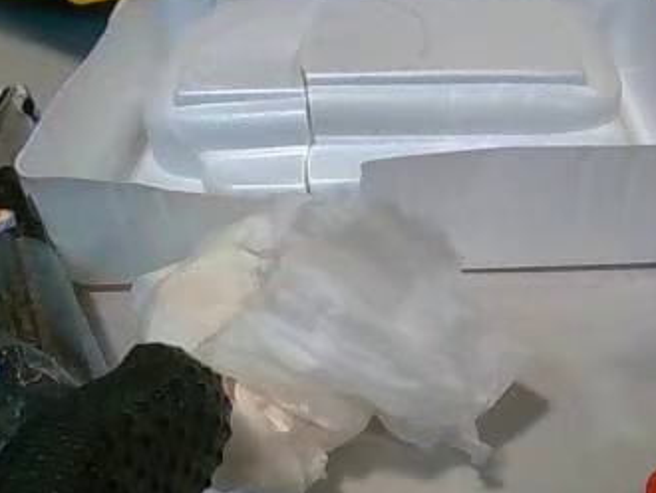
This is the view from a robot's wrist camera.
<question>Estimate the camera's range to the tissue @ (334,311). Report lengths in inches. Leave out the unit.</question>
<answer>4.6</answer>
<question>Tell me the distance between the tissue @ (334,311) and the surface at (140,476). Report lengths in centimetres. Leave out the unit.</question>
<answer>4.5</answer>
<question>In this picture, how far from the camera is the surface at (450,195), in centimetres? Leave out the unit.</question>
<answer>16.7</answer>
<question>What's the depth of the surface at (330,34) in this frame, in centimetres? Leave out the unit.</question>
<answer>21.3</answer>
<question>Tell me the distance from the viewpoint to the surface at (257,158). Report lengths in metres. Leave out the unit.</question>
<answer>0.193</answer>
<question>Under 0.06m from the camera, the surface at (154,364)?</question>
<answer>Nope.</answer>
